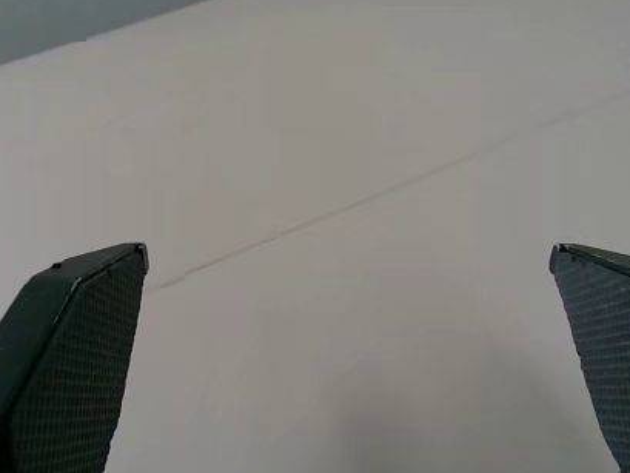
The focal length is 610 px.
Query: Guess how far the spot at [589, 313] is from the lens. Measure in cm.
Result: It's about 9.5 centimetres away.
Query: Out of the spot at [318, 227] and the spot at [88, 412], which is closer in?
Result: The spot at [88, 412] is nearer.
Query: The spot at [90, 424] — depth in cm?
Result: Estimated at 7.6 centimetres.
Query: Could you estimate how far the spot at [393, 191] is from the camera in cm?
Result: Somewhere near 30.8 centimetres.
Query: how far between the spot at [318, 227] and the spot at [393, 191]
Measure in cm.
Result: About 4.5 centimetres.
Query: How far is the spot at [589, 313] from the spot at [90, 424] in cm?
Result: Roughly 7.4 centimetres.
